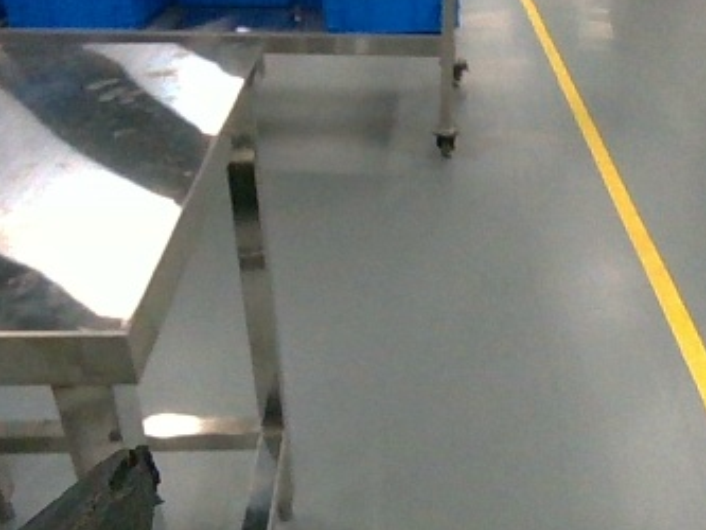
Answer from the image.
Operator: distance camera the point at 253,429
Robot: Roughly 134.4 cm
